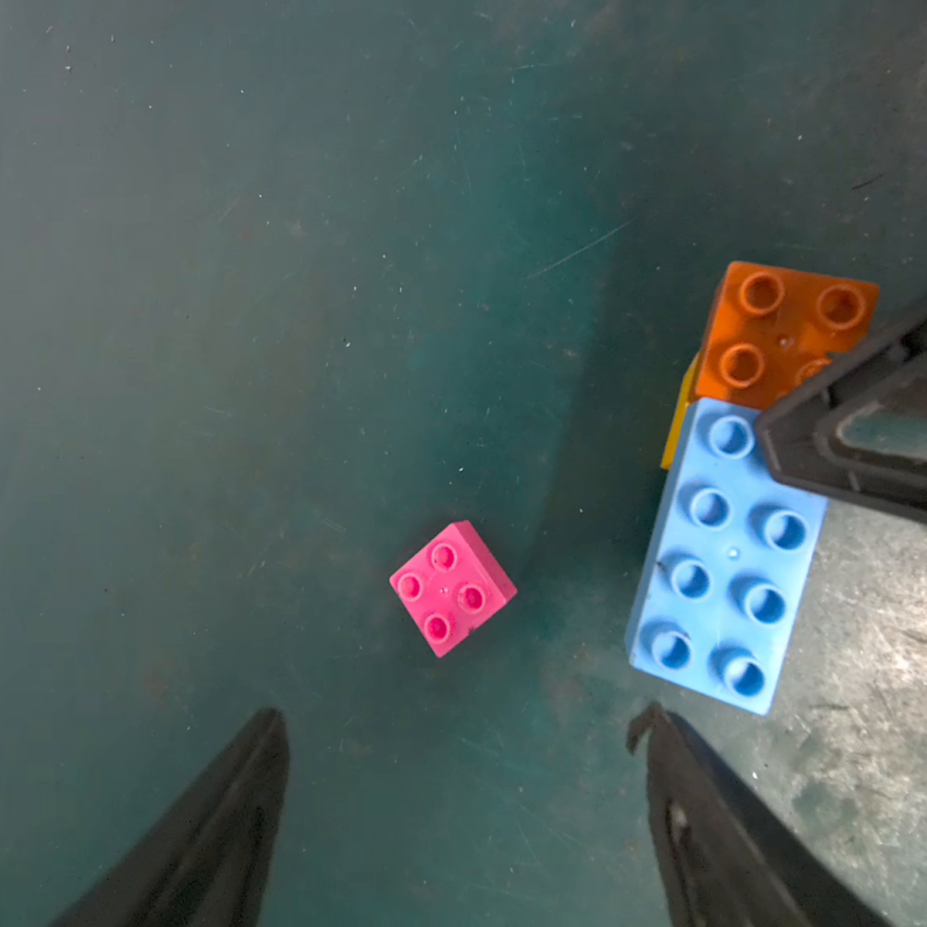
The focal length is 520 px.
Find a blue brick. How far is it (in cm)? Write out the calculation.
Pixel: (737, 526)
Edge pixels: (692, 689), (758, 450)
Size in pixels = sqrt((758 - 692)^2 + (689 - 450)^2) = 248 px
Actual size ≈ 5.3 cm
Distance from the camera = focal length * actual size / size in pixels = 520 * 5.3 / 248 = 11.1 cm
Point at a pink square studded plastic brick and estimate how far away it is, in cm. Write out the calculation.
Pixel: (453, 587)
Edge pixels: (412, 616), (491, 555)
Size in pixels = sqrt((491 - 412)^2 + (616 - 555)^2) = 100 px
Actual size ≈ 3.4 cm
Distance from the camera = focal length * actual size / size in pixels = 520 * 3.4 / 100 = 17.7 cm
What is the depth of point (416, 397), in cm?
20.4
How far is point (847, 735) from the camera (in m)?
0.157
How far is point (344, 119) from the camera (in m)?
0.222
